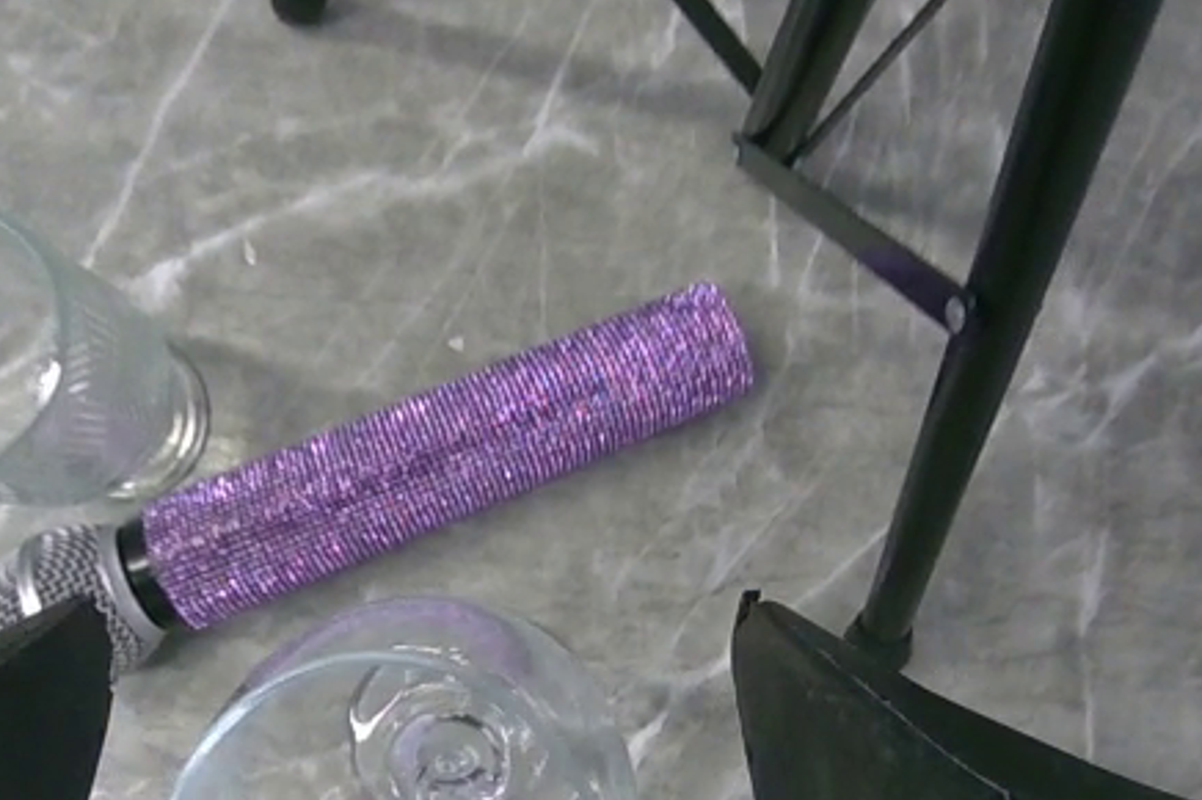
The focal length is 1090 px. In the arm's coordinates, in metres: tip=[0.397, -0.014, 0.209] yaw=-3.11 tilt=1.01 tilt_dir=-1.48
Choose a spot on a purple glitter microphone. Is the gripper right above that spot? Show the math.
Purple glitter microphone: at (439, 453)
Spot straight below the gripper: (511, 630)
Gap right in the image ≈ -0.018 m
Gap up in the image ≈ 0.050 m
Image right, in the arm's axes = (cos(yaw), sin(yaw)) = (cos(-3.11), sin(-3.11)) = (-1.000, -0.032)
Image up, in the arm's axes = (-sin(yaw), cos(yaw)) = (0.032, -1.000)
Move = gap right * image right + gap up * image up = -0.018 * (-1.000, -0.032) + 0.050 * (0.032, -1.000) = (0.020, -0.049) m
Goal = tip + move = (0.397, -0.014) + (0.020, -0.049) = (0.417, -0.063) m
Distance to move = sqrt(0.020^2 + (-0.049)^2) = 0.053 m
Lined up (within 0.02 m)? 0.053 >= 0.02, so no
